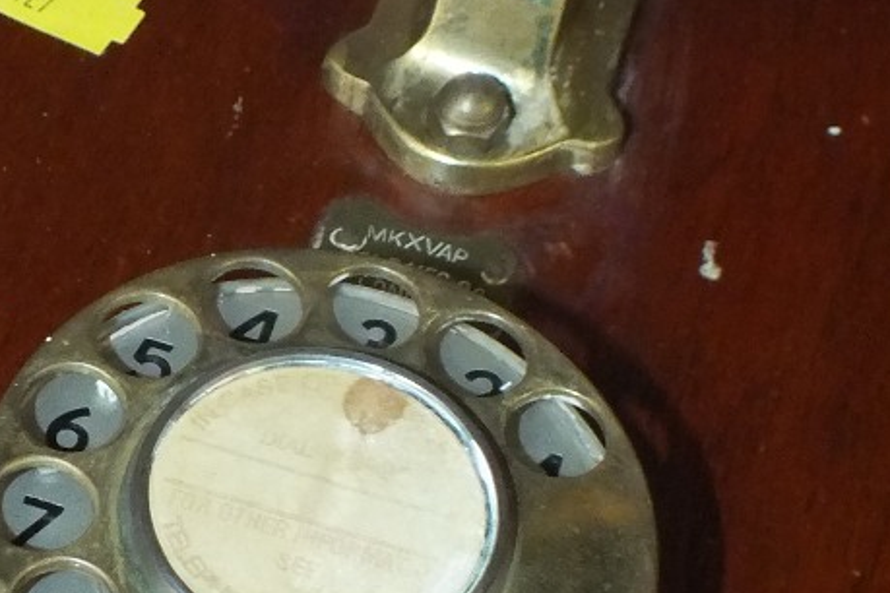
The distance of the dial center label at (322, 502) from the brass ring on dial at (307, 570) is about 0.9 cm.
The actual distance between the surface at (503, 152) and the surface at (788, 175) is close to 3.8 cm.
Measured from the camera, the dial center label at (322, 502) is 43.4 cm away.
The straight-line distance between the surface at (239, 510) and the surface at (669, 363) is 7.4 cm.
